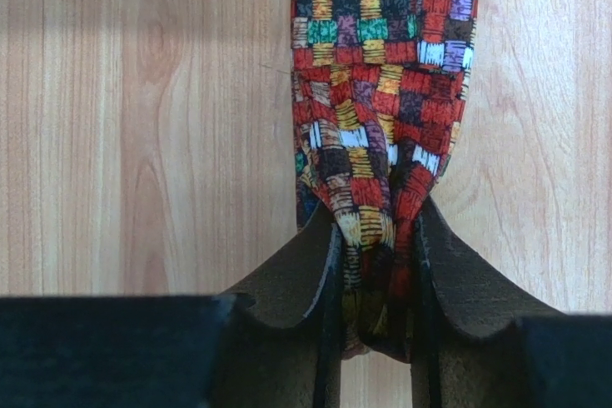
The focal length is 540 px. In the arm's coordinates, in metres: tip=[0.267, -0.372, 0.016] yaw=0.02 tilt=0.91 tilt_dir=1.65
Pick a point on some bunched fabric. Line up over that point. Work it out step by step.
Bunched fabric: at (388, 17)
Spot straight below the gripper: (381, 203)
Offset right in the image ≈ 0.002 m
Offset up in the image ≈ 0.051 m
Image right, in the arm's axes = (cos(yaw), sin(yaw)) = (cos(0.02), sin(0.02)) = (1.000, 0.020)
Image up, in the arm's axes = (-sin(yaw), cos(yaw)) = (-0.020, 1.000)
Move = offset right × image right + offset up × image up = 0.002 × (1.000, 0.020) + 0.051 × (-0.020, 1.000) = (0.001, 0.051) m
Target = tip + move = (0.267, -0.372) + (0.001, 0.051) = (0.268, -0.321) m
Distance to move = √(0.001² + 0.051²) = 0.051 m
Lined up before the move (within 0.02 m)? 0.051 ≥ 0.02, so no
